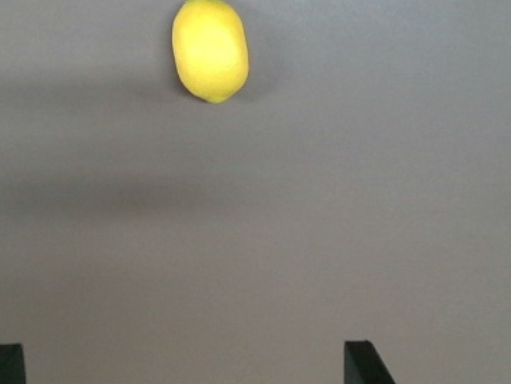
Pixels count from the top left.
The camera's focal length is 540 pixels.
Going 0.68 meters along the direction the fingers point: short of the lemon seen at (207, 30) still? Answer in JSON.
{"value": false}

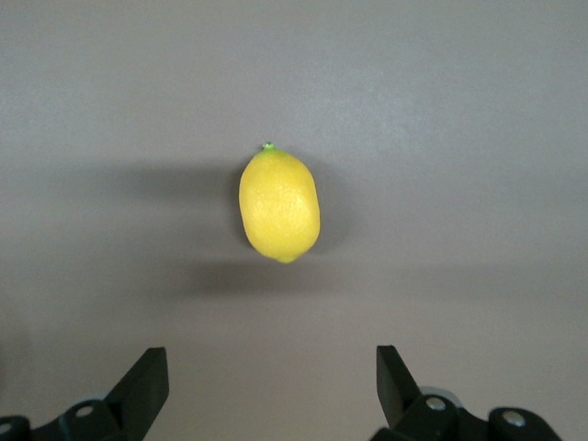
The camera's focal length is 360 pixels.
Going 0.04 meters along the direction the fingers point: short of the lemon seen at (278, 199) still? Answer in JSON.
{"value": true}

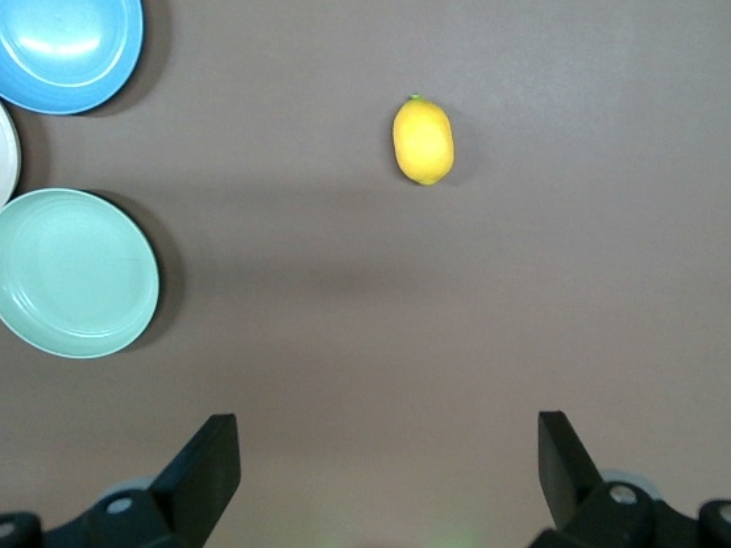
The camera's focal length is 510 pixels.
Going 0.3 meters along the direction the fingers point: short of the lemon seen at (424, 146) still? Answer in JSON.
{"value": true}

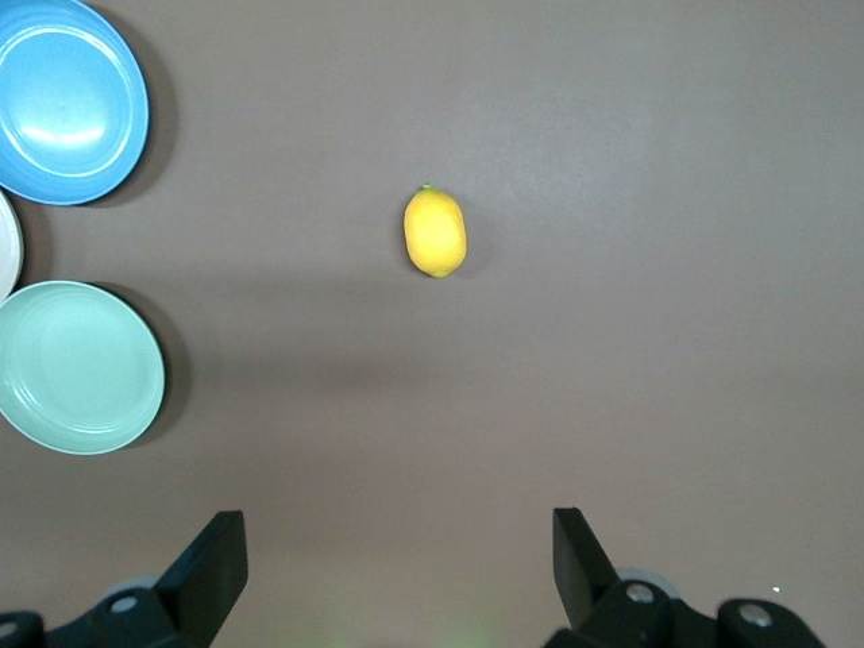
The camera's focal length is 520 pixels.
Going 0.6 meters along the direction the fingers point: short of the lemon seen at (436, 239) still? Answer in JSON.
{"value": false}

